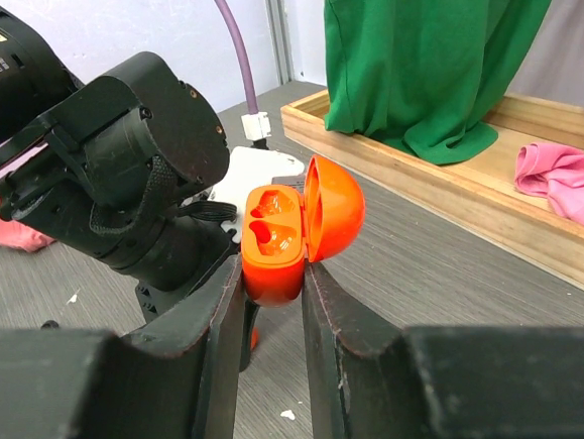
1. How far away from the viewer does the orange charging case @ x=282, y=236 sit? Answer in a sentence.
The orange charging case @ x=282, y=236 sits about 13.3 cm away.
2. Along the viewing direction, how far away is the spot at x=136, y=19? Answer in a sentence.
Its depth is about 70.1 cm.
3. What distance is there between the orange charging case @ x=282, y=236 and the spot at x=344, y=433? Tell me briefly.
Just about 7.5 cm.
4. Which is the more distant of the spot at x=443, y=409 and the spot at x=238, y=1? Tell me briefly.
Farther: the spot at x=238, y=1
